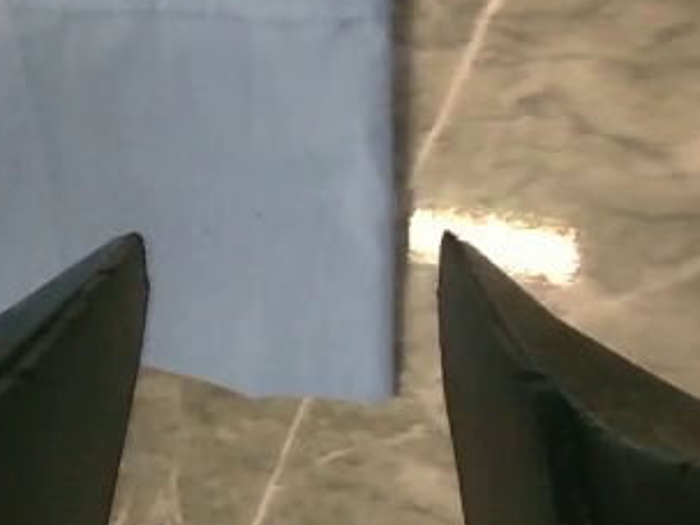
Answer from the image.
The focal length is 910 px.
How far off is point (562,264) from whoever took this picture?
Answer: 26.6 centimetres.
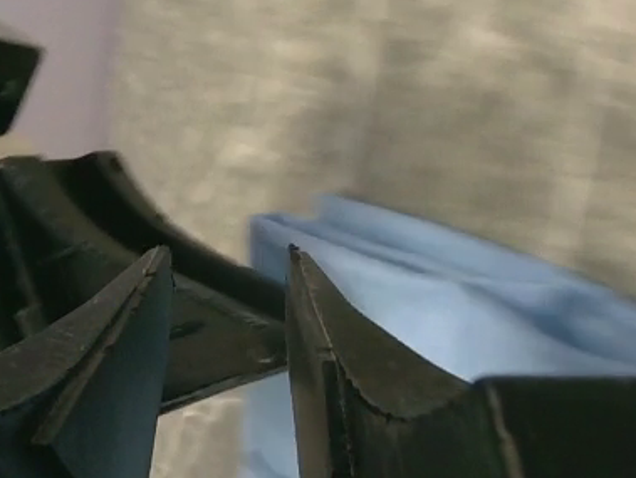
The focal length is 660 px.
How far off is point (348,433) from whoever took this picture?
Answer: 6.3 centimetres.
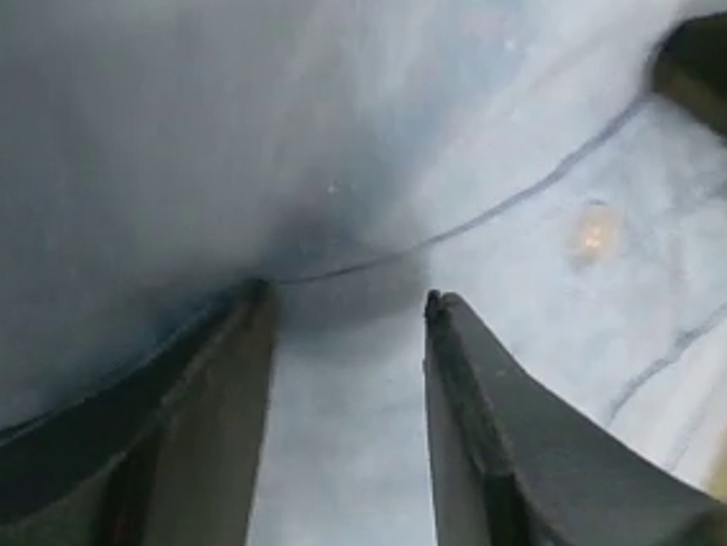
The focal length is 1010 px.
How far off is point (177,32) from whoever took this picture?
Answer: 12.2 centimetres.
